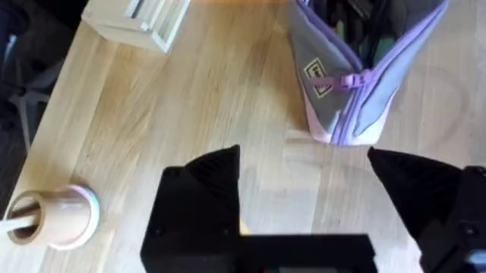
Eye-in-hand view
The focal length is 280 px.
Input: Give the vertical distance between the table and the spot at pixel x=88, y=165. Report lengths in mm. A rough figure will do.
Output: It's 0 millimeters up.
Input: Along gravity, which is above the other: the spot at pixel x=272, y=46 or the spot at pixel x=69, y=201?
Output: The spot at pixel x=69, y=201 is higher.
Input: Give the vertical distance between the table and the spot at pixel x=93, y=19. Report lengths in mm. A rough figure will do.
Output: Its height is 50 millimeters.
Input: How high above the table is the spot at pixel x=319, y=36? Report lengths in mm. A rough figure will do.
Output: It's 86 millimeters up.
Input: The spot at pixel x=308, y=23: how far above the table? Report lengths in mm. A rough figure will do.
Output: It's 86 millimeters up.
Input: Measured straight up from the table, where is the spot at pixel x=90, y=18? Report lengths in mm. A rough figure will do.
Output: Its height is 51 millimeters.
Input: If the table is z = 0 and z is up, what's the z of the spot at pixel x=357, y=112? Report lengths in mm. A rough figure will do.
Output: It's 59 millimeters up.
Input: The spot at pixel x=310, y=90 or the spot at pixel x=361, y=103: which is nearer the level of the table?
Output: It's the spot at pixel x=310, y=90.
